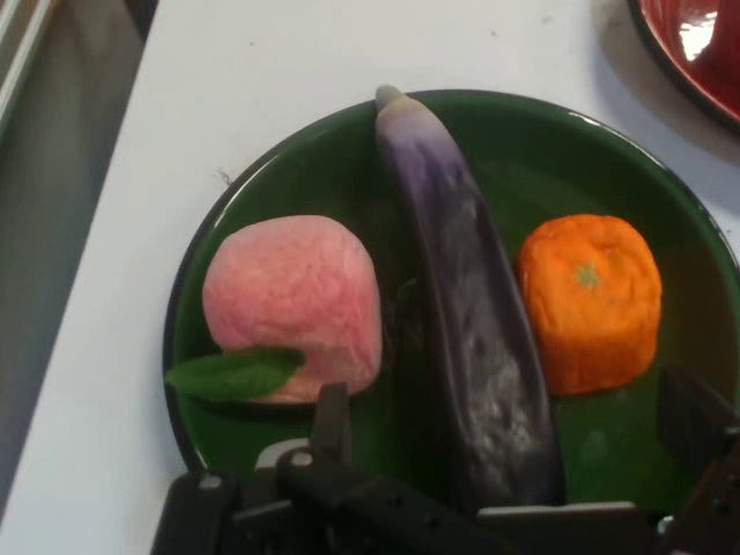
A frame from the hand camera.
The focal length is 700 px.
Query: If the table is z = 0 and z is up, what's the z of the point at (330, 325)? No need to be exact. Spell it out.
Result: Six centimetres
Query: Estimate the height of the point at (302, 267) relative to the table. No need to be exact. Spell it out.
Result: Seven centimetres
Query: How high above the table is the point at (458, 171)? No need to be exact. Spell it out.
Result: Five centimetres
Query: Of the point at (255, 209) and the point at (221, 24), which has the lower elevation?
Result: The point at (221, 24)
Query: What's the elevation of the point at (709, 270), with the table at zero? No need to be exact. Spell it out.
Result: Three centimetres
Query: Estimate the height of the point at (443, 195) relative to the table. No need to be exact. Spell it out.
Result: Five centimetres
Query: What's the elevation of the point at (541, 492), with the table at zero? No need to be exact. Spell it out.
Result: Four centimetres
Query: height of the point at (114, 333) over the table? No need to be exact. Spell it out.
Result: Zero centimetres
